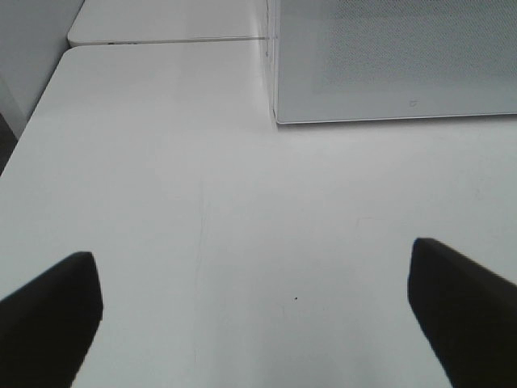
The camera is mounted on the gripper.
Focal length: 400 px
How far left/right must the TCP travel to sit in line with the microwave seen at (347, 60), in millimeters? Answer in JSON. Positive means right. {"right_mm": 109}
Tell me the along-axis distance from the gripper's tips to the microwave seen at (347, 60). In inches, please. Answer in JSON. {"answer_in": 14.6}
